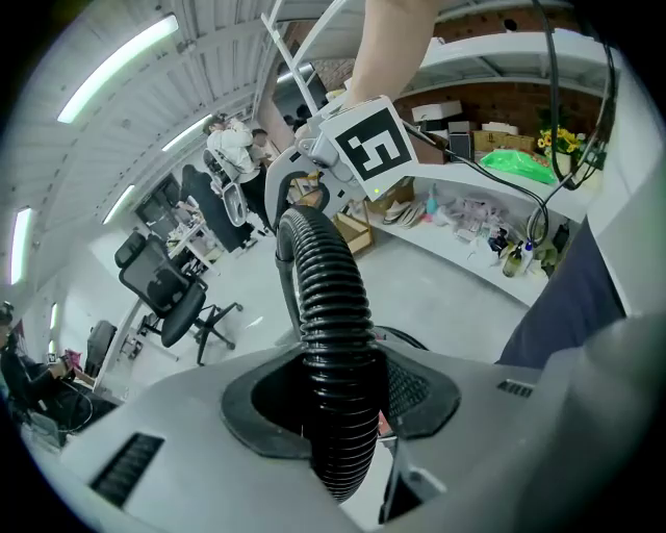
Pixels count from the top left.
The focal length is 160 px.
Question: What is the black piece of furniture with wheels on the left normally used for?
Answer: It's an office chair, normally used for sitting at a desk.

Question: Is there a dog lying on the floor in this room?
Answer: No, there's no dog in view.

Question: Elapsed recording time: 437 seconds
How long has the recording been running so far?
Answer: The recording has been running for 437 seconds.

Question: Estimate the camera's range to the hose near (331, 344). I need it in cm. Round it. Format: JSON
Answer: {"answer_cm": 8}

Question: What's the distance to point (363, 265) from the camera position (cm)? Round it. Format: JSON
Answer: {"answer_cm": 114}

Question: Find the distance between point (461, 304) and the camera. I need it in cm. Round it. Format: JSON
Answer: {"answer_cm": 69}

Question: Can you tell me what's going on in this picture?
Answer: A wide-angle view of a bright workshop-like room shows a black ribbed hose in the foreground, an arm reaching in near a black-and-white square marker, cluttered shelves on the right, and people and an office chair in the background.

